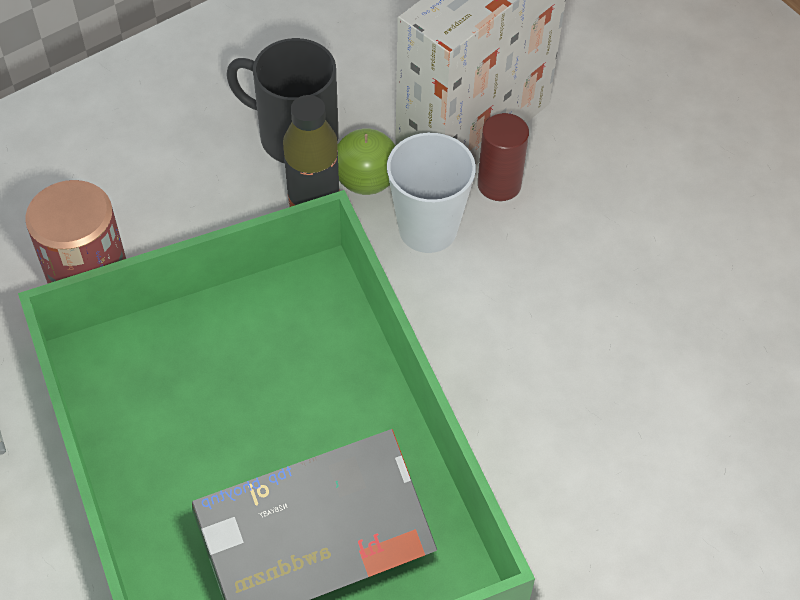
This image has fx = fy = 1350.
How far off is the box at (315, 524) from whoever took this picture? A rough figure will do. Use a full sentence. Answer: From where the picture was taken, the box at (315, 524) is about 1.04 m away.
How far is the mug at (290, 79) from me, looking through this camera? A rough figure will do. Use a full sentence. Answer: The mug at (290, 79) appears at a camera distance of 1.34 m.
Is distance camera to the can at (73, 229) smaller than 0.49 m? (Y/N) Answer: N
